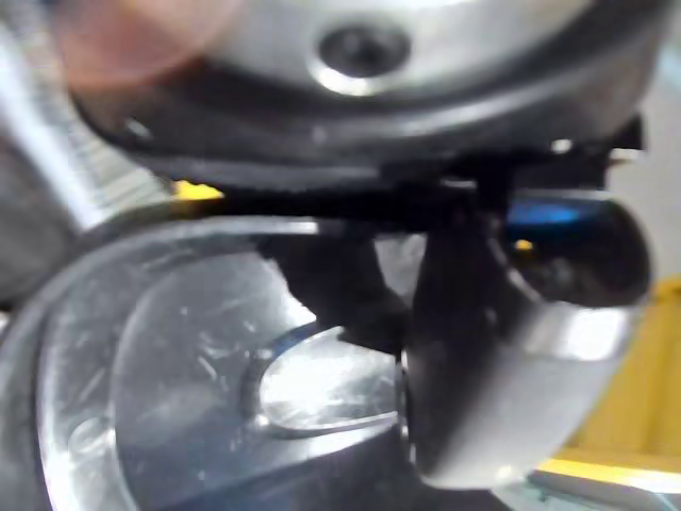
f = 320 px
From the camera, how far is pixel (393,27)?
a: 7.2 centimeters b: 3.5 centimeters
b
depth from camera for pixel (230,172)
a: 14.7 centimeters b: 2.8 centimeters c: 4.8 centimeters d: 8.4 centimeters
c
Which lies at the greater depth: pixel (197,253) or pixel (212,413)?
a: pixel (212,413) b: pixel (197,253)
a
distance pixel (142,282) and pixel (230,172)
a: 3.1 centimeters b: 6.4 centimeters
b
